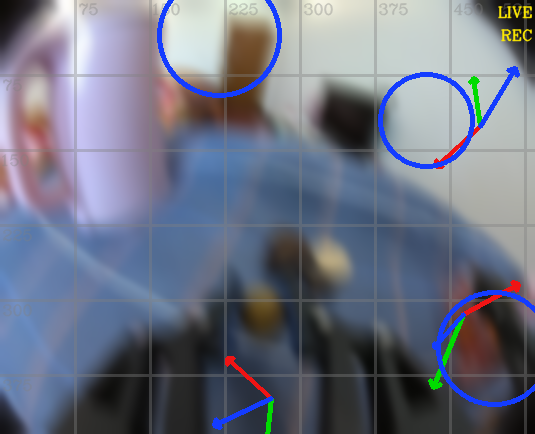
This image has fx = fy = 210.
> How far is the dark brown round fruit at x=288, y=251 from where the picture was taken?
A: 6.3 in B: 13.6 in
A
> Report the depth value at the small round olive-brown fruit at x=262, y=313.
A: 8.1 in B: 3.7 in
B
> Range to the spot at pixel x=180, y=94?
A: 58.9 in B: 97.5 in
B
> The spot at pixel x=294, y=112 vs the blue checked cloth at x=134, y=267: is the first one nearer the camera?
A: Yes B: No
B
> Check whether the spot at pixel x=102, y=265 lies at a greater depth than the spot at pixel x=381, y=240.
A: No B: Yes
A
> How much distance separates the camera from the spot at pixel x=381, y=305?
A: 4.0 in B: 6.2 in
B
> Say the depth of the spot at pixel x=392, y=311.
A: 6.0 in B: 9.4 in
A
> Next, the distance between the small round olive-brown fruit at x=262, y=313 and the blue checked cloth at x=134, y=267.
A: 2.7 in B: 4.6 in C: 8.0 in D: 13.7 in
B
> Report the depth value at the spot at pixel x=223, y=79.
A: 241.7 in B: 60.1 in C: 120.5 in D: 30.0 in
C
